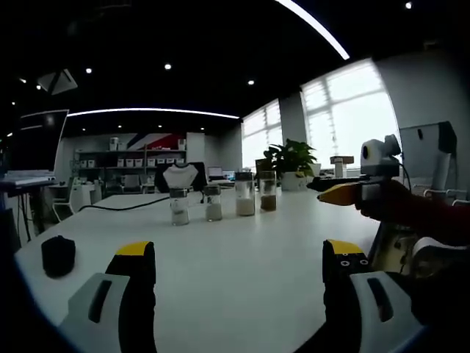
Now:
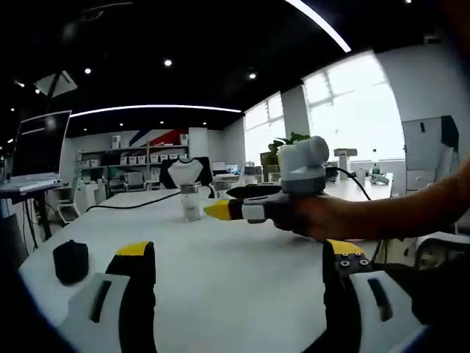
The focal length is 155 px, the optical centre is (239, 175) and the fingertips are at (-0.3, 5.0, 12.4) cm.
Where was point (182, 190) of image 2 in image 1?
[171, 194]
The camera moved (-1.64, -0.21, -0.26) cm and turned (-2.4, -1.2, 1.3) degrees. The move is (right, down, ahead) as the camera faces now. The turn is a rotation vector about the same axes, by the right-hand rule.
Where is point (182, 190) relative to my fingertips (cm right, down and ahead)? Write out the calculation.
Same point in image 1: (171, 194)
Lens distortion: small
Corrected for the turn = (171, 194) rotated by (2.4, 1.2, -1.3) degrees = (175, 189)
Parallax in x = 175 - 182 = -7 px, too small to triangulate
Estimated depth ~ 34.8 cm
Right of the camera ~ -13.5 cm
Down from the camera ~ 3.4 cm
From the fingertips = (right, down, depth) - fingertips = (-13.5, 3.4, 34.8) - (-0.3, 5.0, 12.4) = (-13.2, -1.6, 22.4) cm
If I closed now, would that point be between the fingertips? no
